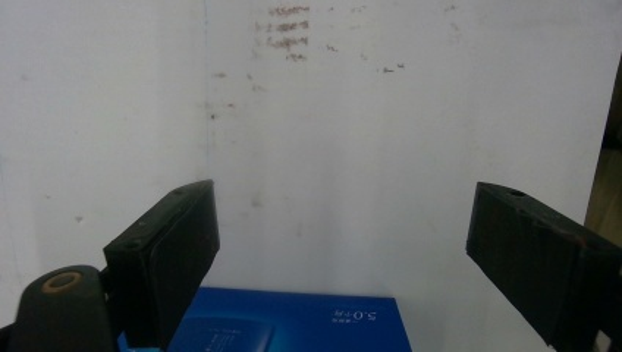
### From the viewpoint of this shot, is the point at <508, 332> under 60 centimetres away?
yes

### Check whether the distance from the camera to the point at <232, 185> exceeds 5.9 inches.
yes

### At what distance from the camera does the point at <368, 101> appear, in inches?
9.4 inches

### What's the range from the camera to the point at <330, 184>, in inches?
9.9 inches

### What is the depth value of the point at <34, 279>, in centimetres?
28.6 centimetres

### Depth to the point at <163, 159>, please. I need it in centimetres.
25.8 centimetres

